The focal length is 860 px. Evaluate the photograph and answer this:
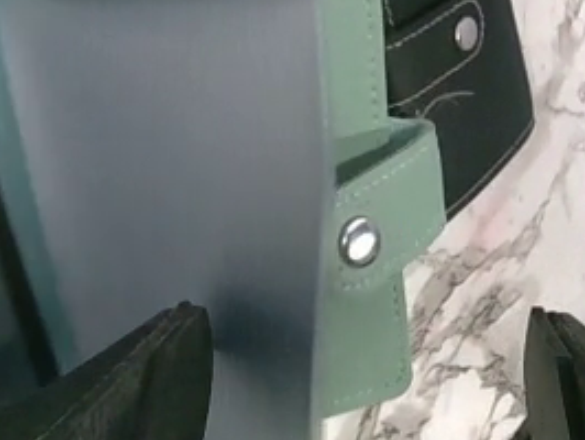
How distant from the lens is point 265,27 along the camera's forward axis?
128 mm

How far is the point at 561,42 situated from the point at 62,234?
0.249 metres

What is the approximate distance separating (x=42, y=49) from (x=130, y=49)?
0.071 ft

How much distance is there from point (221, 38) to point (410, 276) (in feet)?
0.525

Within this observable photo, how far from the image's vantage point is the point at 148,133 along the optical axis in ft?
0.484

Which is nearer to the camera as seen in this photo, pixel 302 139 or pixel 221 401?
pixel 302 139

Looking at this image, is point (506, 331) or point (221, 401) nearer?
point (221, 401)

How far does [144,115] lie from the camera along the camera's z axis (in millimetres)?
147

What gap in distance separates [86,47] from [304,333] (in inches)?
2.40

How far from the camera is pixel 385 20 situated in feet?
0.731

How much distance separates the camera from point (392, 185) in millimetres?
166

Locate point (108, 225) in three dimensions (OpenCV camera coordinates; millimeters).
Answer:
(-32, 1, 158)

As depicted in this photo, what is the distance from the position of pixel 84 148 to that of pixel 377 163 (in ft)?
0.173

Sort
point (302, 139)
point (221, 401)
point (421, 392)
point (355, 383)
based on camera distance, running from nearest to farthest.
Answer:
point (302, 139), point (221, 401), point (355, 383), point (421, 392)

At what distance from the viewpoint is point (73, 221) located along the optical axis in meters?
0.163

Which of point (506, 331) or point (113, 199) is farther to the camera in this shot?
point (506, 331)

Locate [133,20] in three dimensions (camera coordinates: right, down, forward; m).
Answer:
(-0.025, -0.032, 0.143)

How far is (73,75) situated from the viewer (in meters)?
0.155

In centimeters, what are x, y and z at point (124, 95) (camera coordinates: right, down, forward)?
(-2.8, -2.1, 14.8)

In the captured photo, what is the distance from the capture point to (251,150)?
136mm

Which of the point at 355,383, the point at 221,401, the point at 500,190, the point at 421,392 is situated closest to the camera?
the point at 221,401

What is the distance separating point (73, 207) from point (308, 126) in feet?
0.180

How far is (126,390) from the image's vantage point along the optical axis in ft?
0.361
